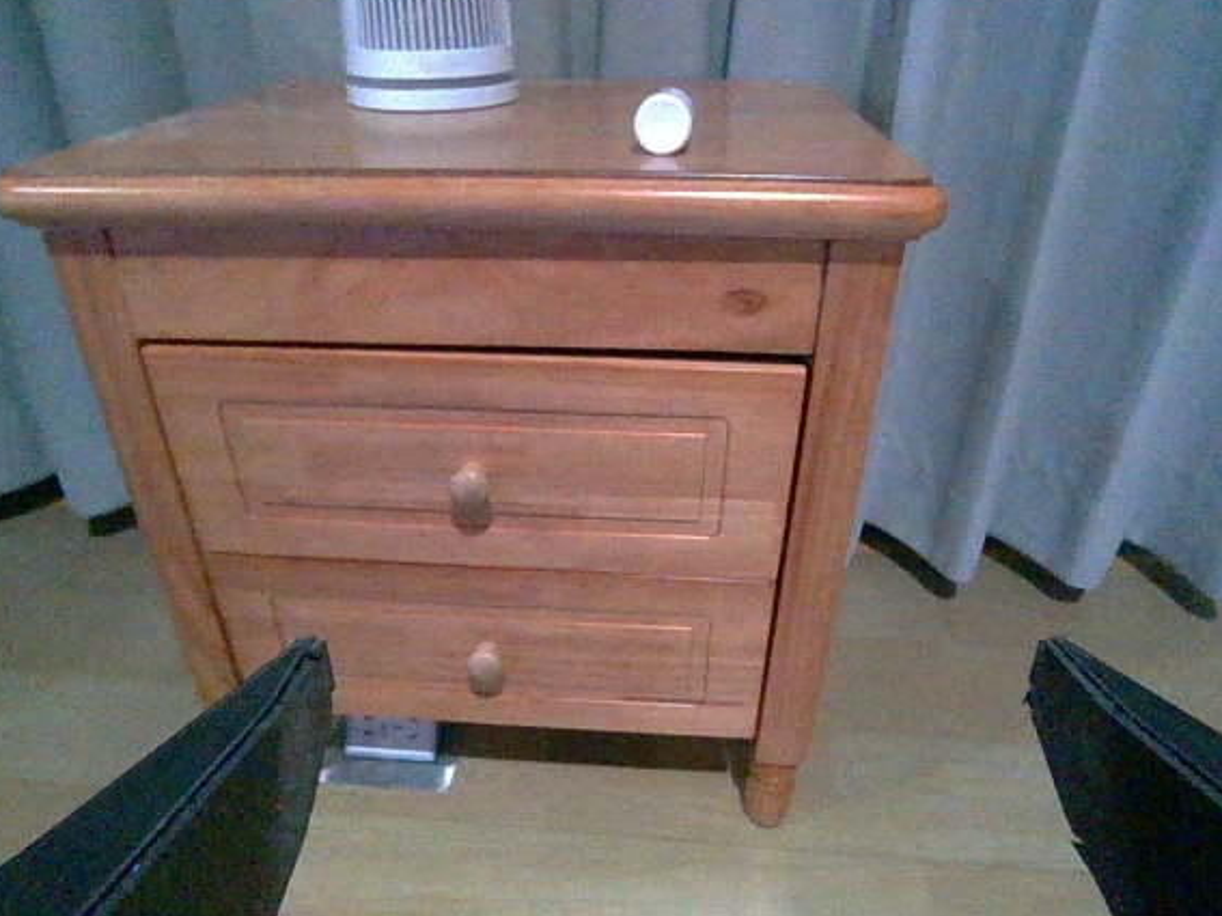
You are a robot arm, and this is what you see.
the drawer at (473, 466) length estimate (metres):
0.380
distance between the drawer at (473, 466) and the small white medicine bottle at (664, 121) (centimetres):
22.3
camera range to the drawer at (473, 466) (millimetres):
517
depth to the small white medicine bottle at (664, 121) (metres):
0.462
